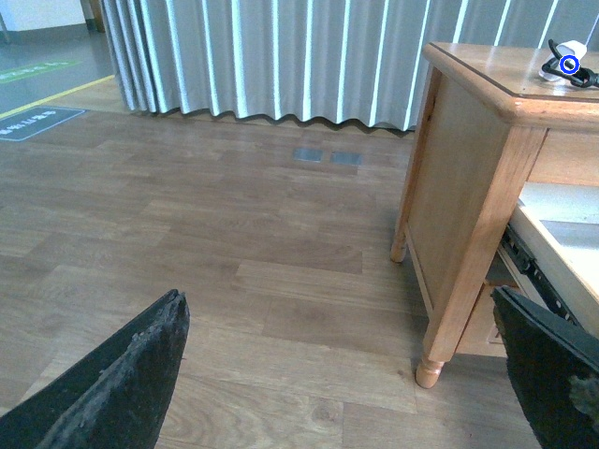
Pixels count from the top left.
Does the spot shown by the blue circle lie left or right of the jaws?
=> right
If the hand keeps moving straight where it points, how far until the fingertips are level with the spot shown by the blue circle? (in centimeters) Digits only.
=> 34.4
